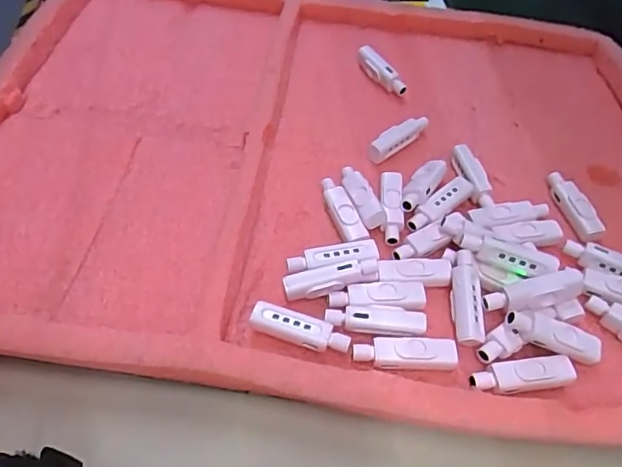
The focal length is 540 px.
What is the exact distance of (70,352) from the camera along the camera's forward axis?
272mm

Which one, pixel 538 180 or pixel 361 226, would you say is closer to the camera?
pixel 361 226

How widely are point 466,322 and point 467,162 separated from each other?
13.3 cm

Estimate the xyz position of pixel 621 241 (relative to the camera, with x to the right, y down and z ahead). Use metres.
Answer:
(0.204, 0.005, 0.353)

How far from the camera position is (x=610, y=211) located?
1.238 ft

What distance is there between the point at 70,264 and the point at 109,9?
279 millimetres

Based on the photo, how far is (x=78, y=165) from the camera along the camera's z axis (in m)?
0.374

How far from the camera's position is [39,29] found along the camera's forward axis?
0.444m

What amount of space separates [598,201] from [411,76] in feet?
0.580

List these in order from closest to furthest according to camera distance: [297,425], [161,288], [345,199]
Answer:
[297,425] < [161,288] < [345,199]

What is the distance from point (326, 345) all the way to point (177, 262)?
105mm

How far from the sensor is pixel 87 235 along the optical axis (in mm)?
335

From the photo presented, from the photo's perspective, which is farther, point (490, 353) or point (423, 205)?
point (423, 205)

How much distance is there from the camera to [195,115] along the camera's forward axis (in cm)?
41.1

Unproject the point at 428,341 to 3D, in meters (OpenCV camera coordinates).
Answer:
(0.065, 0.060, 0.296)

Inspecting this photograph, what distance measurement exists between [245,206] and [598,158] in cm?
27.6

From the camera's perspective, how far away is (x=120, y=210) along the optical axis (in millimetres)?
350

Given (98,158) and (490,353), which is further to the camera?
(98,158)

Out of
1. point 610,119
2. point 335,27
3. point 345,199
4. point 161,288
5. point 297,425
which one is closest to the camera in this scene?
point 297,425

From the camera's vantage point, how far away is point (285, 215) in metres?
0.363

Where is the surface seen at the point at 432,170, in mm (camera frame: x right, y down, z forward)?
(84, -44, 372)

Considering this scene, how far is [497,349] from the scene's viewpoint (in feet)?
0.975

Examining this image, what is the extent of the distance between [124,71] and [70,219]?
5.96 inches
